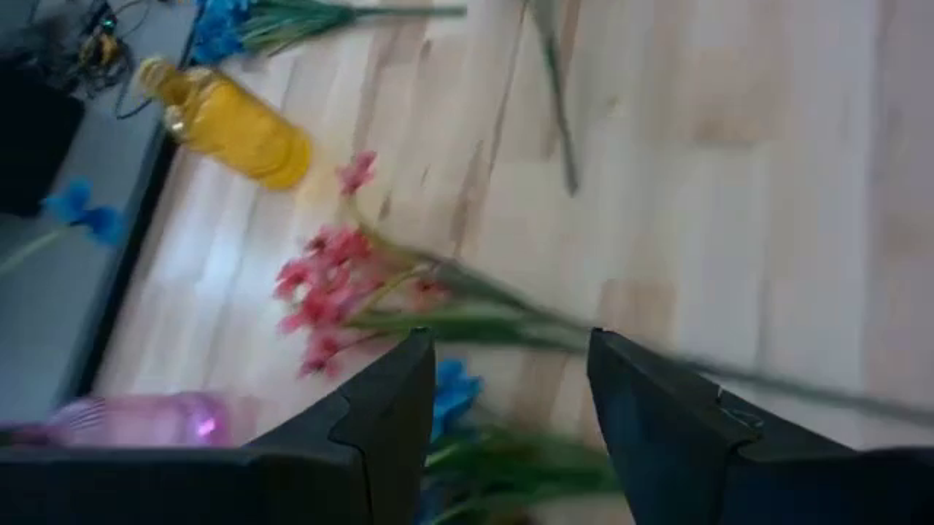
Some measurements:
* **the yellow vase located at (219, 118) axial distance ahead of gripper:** 0.267 metres
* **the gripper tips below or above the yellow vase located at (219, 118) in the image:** Below
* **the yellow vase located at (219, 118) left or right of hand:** Left
